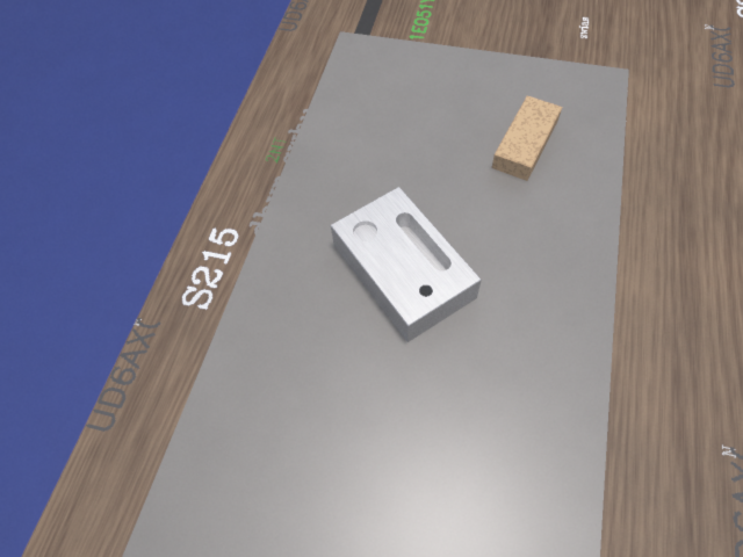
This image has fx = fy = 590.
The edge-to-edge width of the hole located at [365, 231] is 1.5cm.
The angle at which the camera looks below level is 60 degrees.
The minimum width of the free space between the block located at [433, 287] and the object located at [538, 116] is 7.2cm.
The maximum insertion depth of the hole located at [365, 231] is 0.4cm.
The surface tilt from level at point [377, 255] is 0 degrees.
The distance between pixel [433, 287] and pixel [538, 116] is 16.0cm.
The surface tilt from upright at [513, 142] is 90 degrees.
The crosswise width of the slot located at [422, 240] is 1.1cm.
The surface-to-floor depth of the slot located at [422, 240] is 1.6cm.
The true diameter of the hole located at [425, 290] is 0.8cm.
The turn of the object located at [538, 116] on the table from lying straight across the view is 62 degrees.
